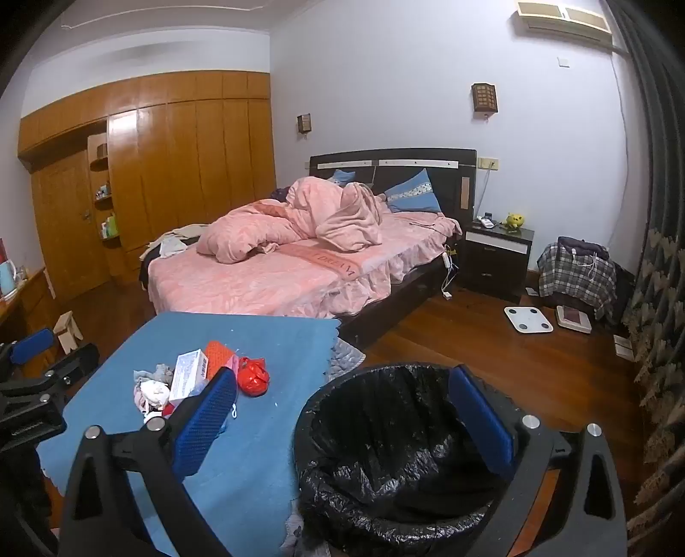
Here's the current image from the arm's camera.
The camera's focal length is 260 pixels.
Find the real distance, not the image one, between the spot at pixel (197, 290) and the spot at pixel (435, 506).

About 40.9 inches.

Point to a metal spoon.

I can't see the metal spoon here.

Estimate the camera's range to the bin at (398, 453).

About 16.7 inches.

Find the depth of the spot at pixel (372, 443).

About 17.1 inches.

